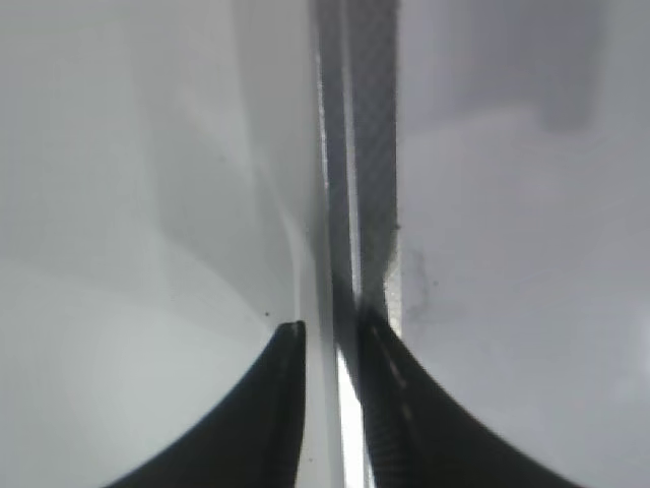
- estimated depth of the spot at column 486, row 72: 4 in
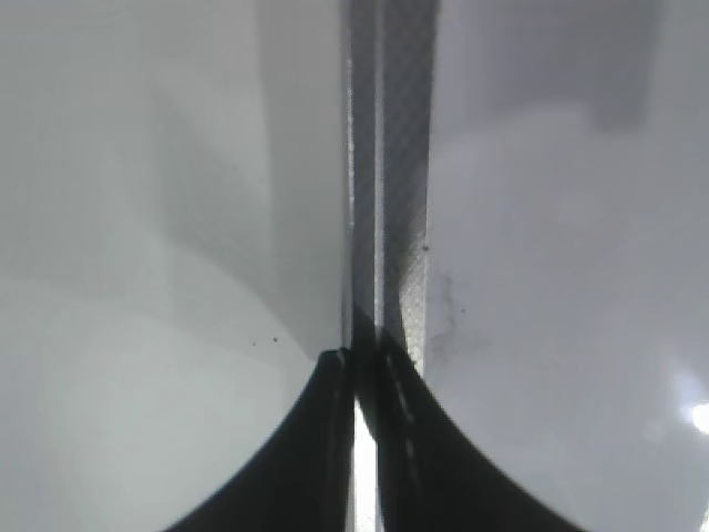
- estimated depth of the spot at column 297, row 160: 4 in
